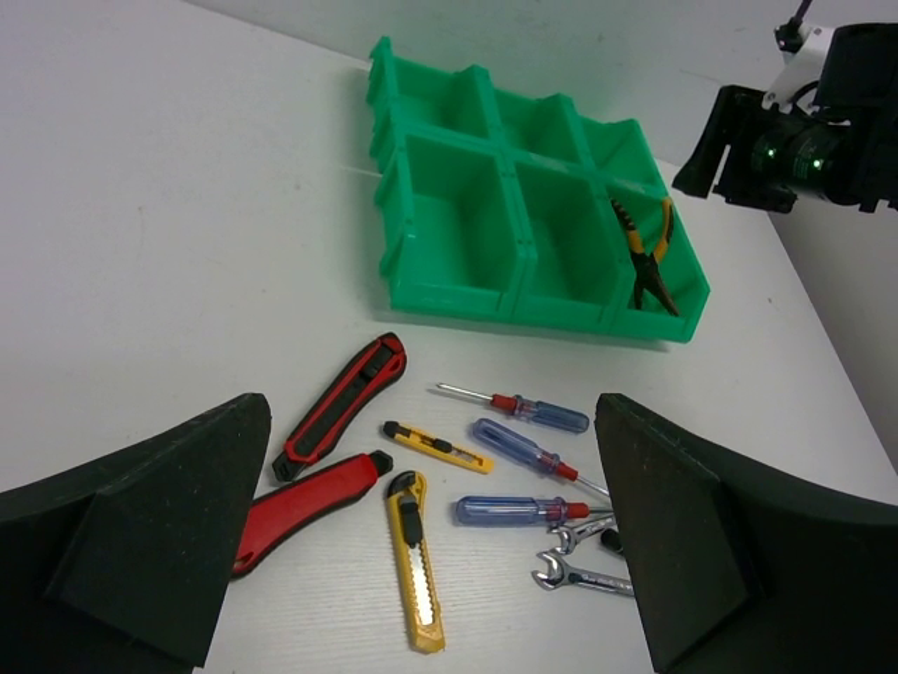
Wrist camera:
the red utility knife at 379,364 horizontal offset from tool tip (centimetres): left 5.5
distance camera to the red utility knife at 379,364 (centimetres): 45.7
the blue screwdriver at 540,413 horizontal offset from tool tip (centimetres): right 8.8
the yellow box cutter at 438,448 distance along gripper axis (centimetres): 13.7
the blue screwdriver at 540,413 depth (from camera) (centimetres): 50.8
